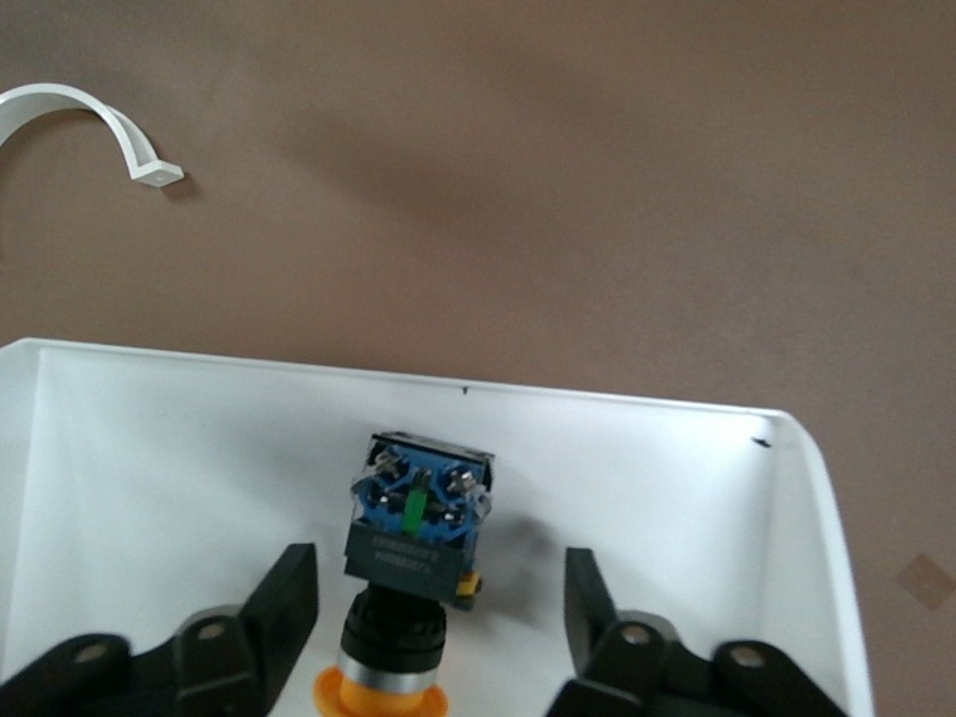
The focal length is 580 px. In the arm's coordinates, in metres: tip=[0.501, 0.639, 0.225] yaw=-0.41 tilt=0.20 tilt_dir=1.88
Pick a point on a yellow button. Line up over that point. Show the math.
Yellow button: pixel (411, 560)
Going straight down, the gripper lands at: (443, 571)
Offset right in the picture ≈ -0.007 m
Offset up in the picture ≈ 0.006 m
Picture right, in the arm's axes = (cos(yaw), sin(yaw)) = (cos(-0.41), sin(-0.41)) = (0.917, -0.399)
Picture up, in the arm's axes = (-sin(yaw), cos(yaw)) = (0.399, 0.917)
Move = offset right × picture right + offset up × picture up = -0.007 × (0.917, -0.399) + 0.006 × (0.399, 0.917) = (-0.004, 0.008) m
New position = tip + move = (0.501, 0.639) + (-0.004, 0.008) = (0.497, 0.647) m
Length of the move = √((-0.004)² + 0.008²) = 0.009 m
Lined up before the move (within 0.02 m)? 0.009 < 0.02, so yes
